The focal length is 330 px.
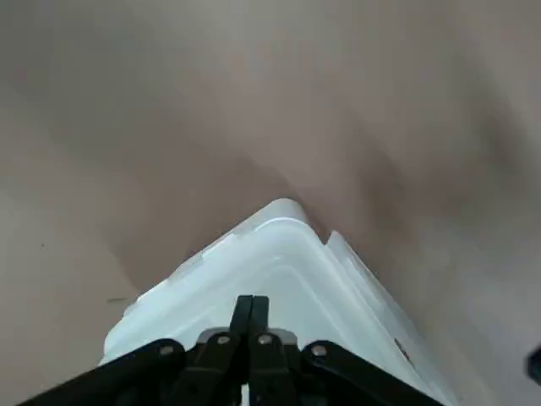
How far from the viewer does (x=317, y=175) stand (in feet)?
0.914

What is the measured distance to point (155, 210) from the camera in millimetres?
293

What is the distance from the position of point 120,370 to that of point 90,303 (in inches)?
10.40

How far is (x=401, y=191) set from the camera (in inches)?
10.94

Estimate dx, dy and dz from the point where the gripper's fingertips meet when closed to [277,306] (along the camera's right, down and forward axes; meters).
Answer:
(0.011, -0.001, 0.008)

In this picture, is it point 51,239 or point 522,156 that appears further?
point 51,239

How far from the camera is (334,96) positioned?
0.866 feet

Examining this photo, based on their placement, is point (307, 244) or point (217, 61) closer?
point (307, 244)

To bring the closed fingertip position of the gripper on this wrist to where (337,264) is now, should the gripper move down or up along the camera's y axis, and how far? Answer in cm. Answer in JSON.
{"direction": "up", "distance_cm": 2.0}

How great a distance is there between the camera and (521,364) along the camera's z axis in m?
0.307

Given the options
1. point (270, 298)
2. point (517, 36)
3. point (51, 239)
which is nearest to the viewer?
point (270, 298)

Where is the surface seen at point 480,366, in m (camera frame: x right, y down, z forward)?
(0.199, 0.152, 0.310)

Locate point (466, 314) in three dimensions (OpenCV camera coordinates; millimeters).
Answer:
(179, 98, 299)

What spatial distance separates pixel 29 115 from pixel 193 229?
6.75 inches

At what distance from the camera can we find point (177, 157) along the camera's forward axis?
28.1 cm

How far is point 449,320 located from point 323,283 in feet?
0.667

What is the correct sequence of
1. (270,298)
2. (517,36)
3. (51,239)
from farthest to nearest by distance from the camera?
1. (51,239)
2. (517,36)
3. (270,298)

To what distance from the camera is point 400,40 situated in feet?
0.827

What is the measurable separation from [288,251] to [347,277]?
38mm

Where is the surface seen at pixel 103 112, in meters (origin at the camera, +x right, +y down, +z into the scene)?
(-0.143, -0.081, 0.276)

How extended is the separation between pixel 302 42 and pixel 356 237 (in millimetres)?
167

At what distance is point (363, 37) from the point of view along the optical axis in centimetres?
25.3

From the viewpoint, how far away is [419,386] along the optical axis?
192 millimetres

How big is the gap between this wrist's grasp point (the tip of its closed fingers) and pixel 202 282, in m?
0.033

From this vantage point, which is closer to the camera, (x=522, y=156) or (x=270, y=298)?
(x=270, y=298)

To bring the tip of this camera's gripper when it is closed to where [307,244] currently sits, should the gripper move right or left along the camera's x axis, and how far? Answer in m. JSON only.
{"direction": "right", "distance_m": 0.026}

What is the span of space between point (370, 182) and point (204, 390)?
0.231m
